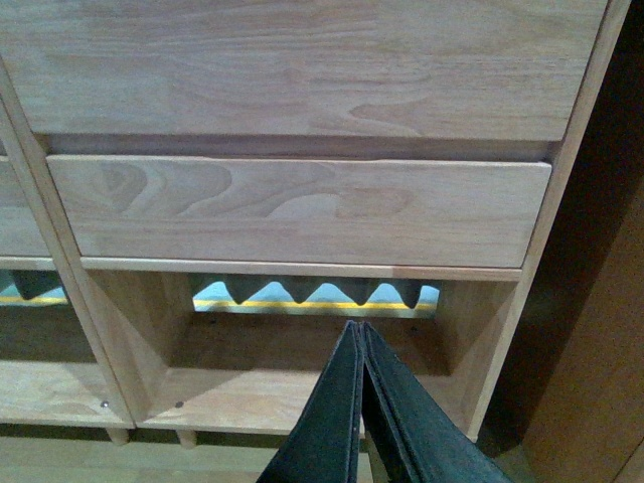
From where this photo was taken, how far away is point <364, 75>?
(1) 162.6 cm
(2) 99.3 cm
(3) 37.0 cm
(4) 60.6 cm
(3) 37.0 cm
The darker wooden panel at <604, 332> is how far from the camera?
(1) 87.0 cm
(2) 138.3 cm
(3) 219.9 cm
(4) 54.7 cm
(4) 54.7 cm
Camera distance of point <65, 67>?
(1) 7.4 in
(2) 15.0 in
(2) 15.0 in
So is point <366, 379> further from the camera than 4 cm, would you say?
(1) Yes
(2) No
(1) Yes
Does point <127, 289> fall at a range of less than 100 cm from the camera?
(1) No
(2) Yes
(2) Yes
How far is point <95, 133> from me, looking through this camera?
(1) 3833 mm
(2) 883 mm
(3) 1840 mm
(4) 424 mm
(4) 424 mm
